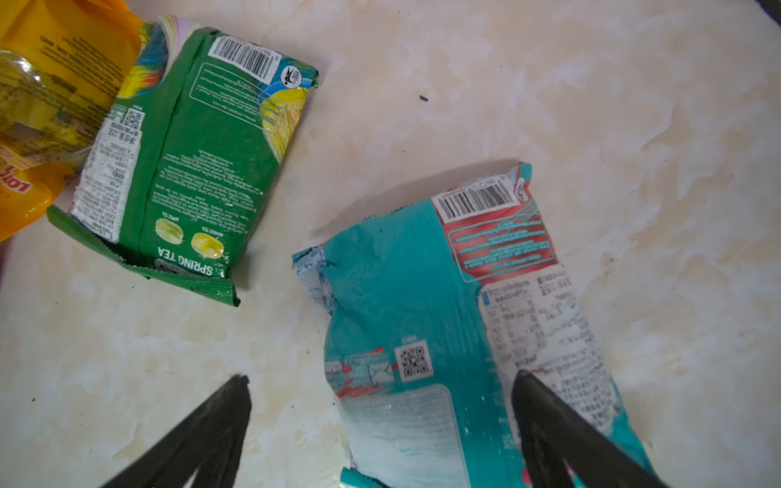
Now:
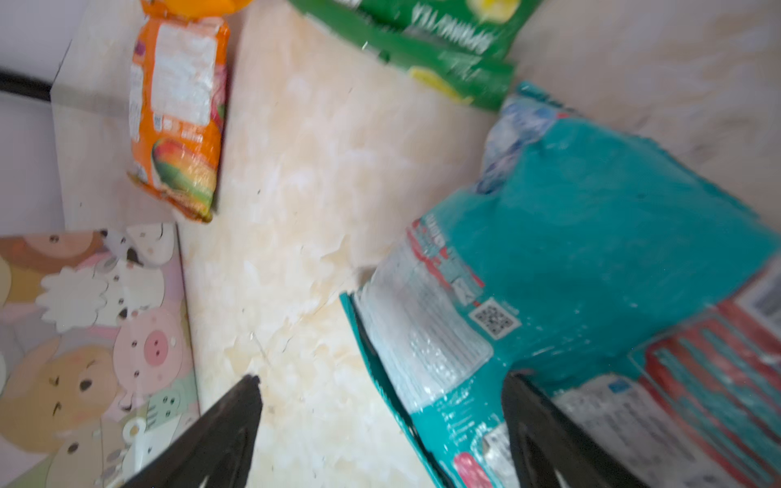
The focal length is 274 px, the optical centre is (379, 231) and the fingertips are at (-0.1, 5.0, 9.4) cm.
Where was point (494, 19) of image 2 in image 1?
[211, 256]
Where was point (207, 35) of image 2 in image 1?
out of view
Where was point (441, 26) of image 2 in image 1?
[179, 260]
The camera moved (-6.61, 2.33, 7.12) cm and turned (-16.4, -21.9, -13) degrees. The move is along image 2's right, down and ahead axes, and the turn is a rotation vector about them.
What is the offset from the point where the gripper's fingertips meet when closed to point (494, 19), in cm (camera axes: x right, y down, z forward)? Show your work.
In image 1: (211, 256)
Lens distortion: small
Corrected for the turn = (211, 256) rotated by (16.4, 21.9, 13) degrees = (337, 155)
Shift in x = 337 - 494 = -157 px
Pixels from centre = 337 - 379 = -42 px
Depth = (focal length * move right - pixels from centre * move ahead) / shift = (274 * (-6.61) - (-42) * 7.12) / (-157) = (-1811.14 - (-299.04)) / (-157) = -1512.1 / (-157) = 9.6 cm
Right of the camera ≈ 4.1 cm
Down from the camera ≈ -7.0 cm
From the fingertips = (right, down, depth) - fingertips = (4.1, -7.0, 9.6) - (-0.1, 5.0, 9.4) = (4.2, -12.0, 0.2) cm
Between the fingers? no
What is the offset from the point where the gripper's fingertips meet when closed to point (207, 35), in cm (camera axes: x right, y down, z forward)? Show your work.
In image 1: out of view, so can't triangulate
Depth by eye ≈ 20.0 cm
Right of the camera ≈ -12.5 cm
Down from the camera ≈ -13.4 cm
From the fingertips = (right, down, depth) - fingertips = (-12.5, -13.4, 20.0) - (-0.1, 5.0, 9.4) = (-12.4, -18.4, 10.6) cm
Between the fingers? no
